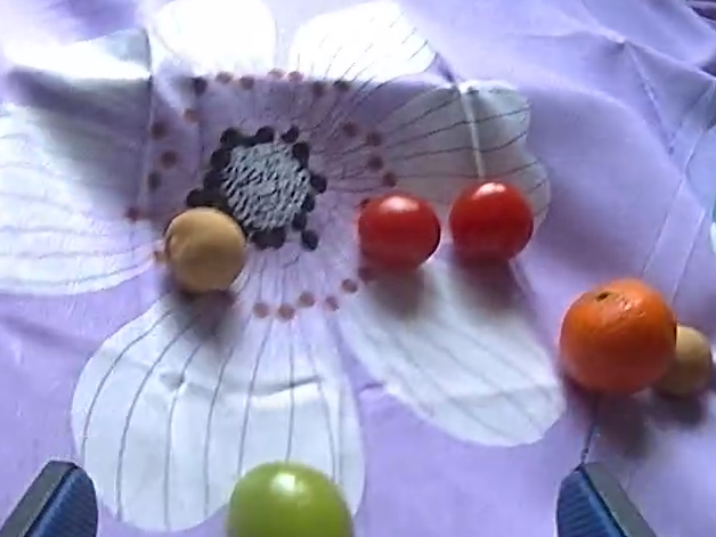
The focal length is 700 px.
For the red tomato at [488, 219] to get to the orange at [620, 327], it must be dragged across the image to the right.
The way the red tomato at [488, 219] must go, vertically in the frame, to land at the orange at [620, 327] is down.
